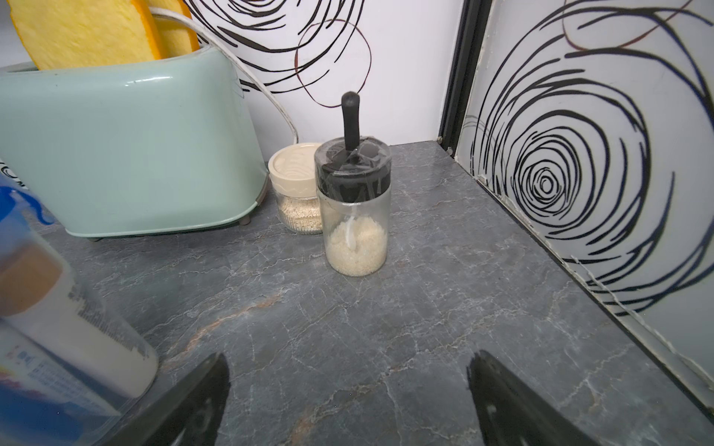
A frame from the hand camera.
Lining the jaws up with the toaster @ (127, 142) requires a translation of 19.9cm left and 4.8cm up.
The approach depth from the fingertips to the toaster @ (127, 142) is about 16.2cm.
